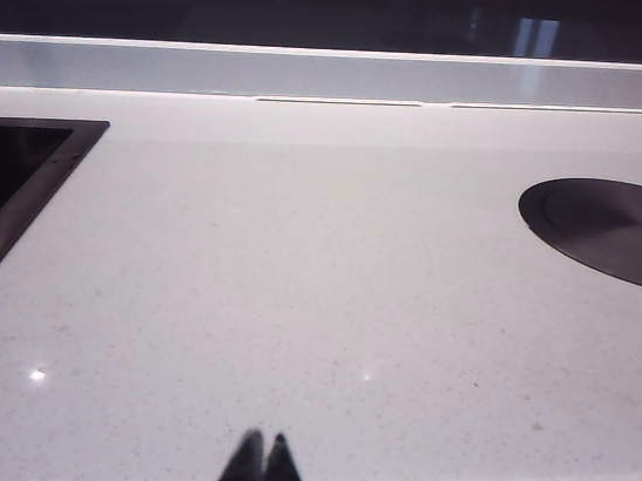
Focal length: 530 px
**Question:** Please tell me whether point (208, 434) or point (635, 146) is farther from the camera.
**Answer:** Point (635, 146)

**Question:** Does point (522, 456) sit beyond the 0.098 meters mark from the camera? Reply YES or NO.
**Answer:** YES

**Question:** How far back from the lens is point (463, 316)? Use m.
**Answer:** 0.285 meters

